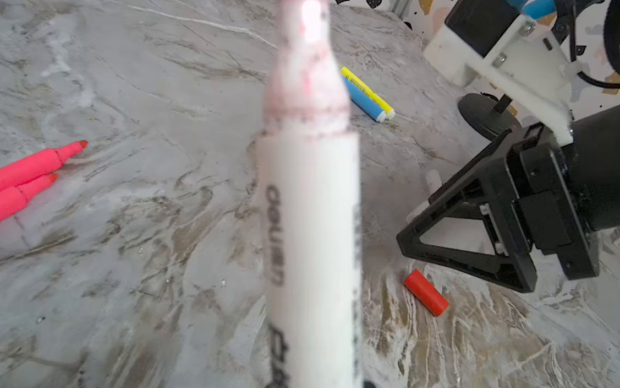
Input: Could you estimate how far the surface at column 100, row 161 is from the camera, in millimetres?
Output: 292 mm
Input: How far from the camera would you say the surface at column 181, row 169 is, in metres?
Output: 0.315 m
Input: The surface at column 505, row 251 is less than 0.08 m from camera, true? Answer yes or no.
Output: no
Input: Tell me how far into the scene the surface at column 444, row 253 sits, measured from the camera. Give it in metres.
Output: 0.223 m
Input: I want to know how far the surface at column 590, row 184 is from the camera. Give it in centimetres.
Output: 17.7 cm
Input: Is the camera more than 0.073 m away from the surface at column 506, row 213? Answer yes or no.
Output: yes
